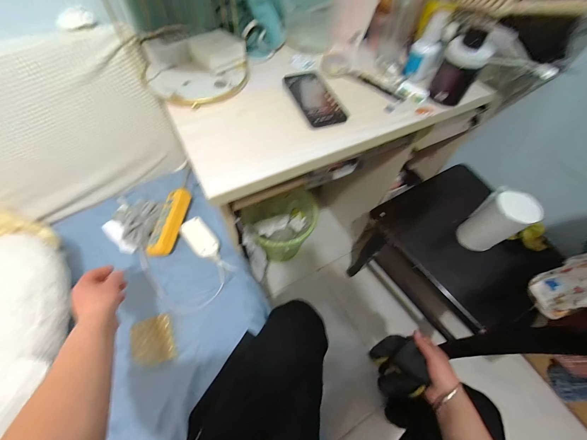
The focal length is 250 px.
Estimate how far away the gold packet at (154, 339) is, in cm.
50.0
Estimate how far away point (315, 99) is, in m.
0.469
